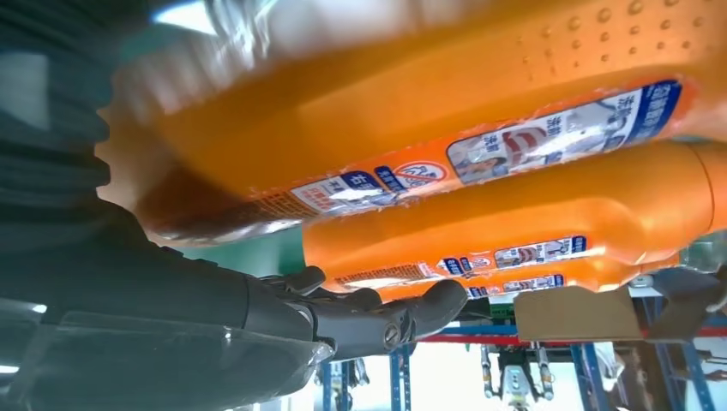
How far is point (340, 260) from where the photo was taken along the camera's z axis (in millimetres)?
255

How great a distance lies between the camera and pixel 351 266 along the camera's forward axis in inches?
10.08
